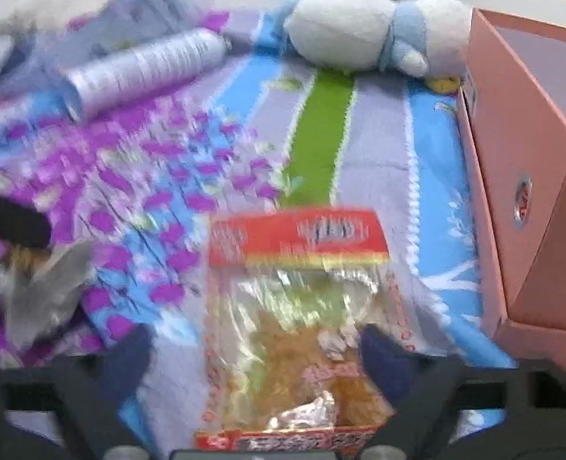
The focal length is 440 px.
Which has the larger depth value, the spot at pixel (431, 413) or the spot at pixel (347, 109)?
(A) the spot at pixel (431, 413) (B) the spot at pixel (347, 109)
(B) the spot at pixel (347, 109)
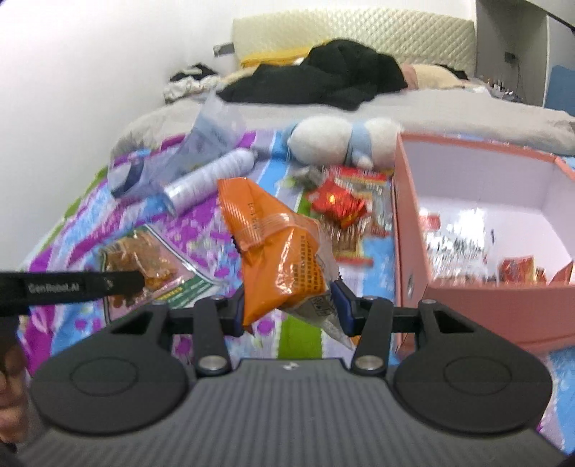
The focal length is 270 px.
Which has the larger depth value, the spot at pixel (469, 151) or the spot at pixel (295, 227)?
(A) the spot at pixel (469, 151) (B) the spot at pixel (295, 227)
(A) the spot at pixel (469, 151)
